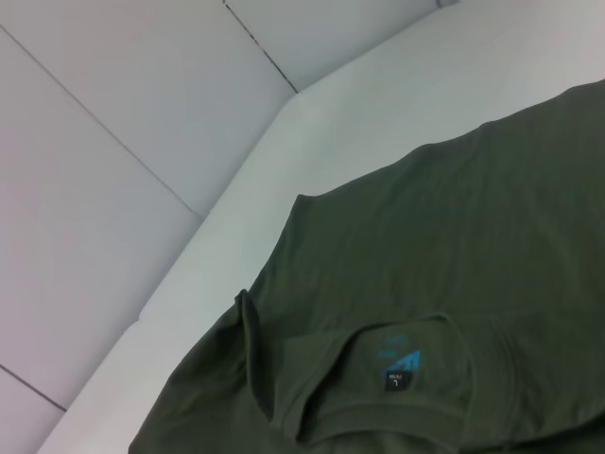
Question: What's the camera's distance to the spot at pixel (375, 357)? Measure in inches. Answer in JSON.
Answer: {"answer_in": 17.0}

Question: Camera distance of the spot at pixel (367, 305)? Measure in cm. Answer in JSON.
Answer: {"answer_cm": 48.9}

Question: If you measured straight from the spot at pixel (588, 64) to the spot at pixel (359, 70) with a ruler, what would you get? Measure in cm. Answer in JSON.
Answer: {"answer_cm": 54.3}

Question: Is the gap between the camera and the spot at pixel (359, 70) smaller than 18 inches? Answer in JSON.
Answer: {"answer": false}

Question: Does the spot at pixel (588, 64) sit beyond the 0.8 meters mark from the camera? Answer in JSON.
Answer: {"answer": false}

